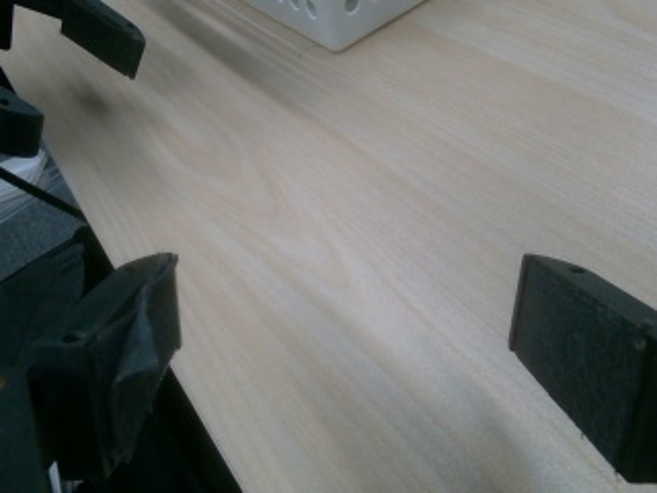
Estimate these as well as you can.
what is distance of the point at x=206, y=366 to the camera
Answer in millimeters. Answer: The depth is 143 mm.
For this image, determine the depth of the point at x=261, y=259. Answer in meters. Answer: 0.164 m from the camera.
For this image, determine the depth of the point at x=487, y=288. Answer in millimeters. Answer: Looks like 143 mm.
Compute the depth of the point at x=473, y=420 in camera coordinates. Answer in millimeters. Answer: Depth: 122 mm.
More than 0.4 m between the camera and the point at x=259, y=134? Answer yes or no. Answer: no
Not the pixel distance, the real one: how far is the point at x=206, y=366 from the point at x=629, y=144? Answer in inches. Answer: Best guess: 6.6 in.
